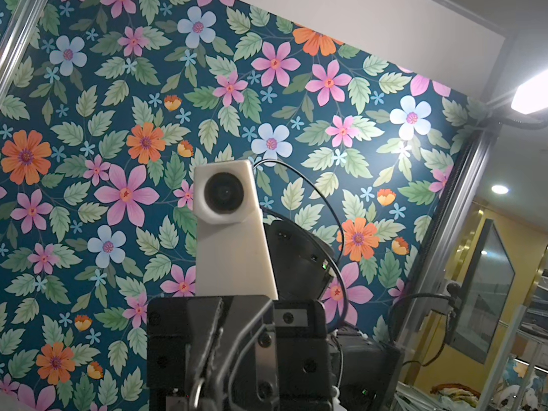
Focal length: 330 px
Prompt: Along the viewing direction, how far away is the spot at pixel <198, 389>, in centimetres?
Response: 10.2

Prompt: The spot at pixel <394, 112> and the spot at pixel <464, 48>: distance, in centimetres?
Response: 31.6

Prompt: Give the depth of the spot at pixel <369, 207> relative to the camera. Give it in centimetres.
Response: 78.3

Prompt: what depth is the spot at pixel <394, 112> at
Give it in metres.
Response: 0.812

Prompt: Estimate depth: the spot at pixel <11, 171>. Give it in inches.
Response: 25.5

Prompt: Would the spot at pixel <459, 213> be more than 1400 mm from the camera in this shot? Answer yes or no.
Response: No

